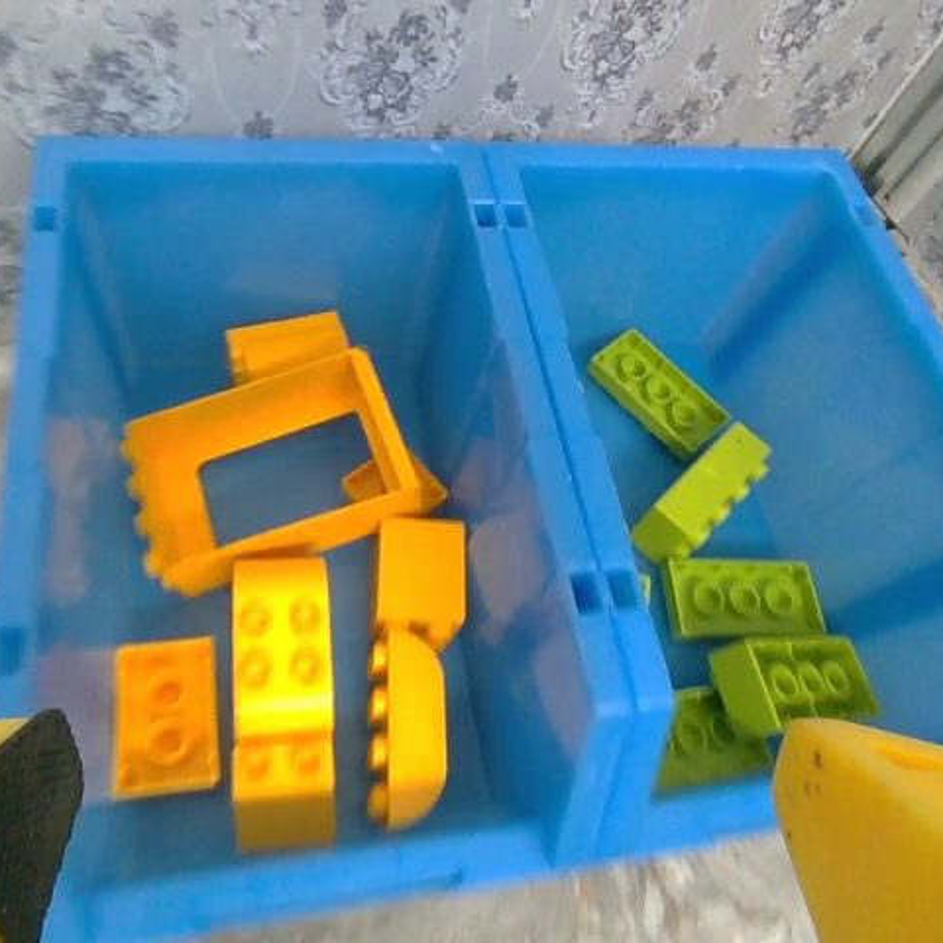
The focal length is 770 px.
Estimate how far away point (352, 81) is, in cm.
31.5
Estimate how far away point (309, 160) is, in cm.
26.4
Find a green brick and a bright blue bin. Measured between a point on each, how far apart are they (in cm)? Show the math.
Green brick: at (663, 397), depth ≈ 36.5 cm
Bright blue bin: at (480, 266), depth ≈ 25.4 cm
Offset across the image ≈ 10.2 cm
Depth offset = 36.5 − 25.4 = 11.1 cm
Total distance = √(offset across the image² + depth offset²) = √(10.2² + 11.1²) = 15.1 cm
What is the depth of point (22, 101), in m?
0.267
